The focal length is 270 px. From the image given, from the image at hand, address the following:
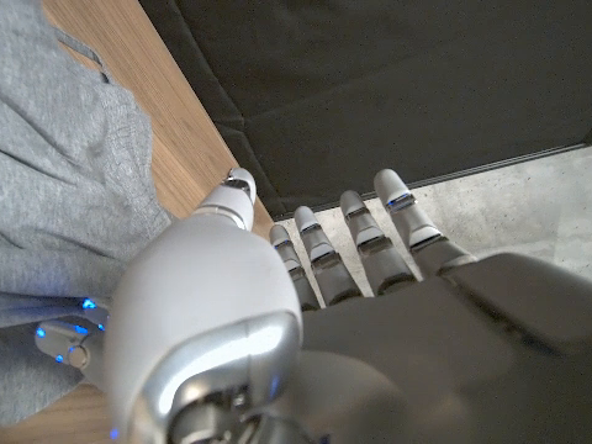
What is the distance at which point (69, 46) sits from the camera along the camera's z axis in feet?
0.800

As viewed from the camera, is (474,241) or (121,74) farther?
(474,241)

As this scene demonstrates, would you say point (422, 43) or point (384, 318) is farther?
point (422, 43)

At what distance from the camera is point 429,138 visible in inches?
27.77

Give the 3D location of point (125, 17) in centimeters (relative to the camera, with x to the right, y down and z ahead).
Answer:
(-22.1, -24.1, 34.3)

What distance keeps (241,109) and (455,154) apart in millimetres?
570

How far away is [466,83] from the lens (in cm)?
58.0

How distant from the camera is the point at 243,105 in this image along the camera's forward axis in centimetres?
55.8

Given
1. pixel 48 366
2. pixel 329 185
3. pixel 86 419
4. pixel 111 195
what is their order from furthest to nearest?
pixel 329 185 → pixel 111 195 → pixel 86 419 → pixel 48 366

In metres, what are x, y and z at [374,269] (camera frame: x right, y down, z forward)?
(0.030, 0.018, 0.111)

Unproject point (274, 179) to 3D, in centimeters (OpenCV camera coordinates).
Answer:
(-6.5, -10.9, 77.4)

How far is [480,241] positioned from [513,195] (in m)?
0.174

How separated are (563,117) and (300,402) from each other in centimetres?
91.2

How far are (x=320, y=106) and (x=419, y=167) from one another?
0.370 metres

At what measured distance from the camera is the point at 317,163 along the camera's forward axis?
0.740 metres

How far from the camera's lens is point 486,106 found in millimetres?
640

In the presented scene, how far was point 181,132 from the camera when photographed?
1.409 feet

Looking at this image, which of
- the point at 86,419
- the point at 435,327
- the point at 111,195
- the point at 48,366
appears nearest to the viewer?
the point at 435,327

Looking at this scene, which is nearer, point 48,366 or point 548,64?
point 48,366

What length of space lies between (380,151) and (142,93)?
558 mm

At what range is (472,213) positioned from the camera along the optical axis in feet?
3.044

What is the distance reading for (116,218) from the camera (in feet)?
0.786
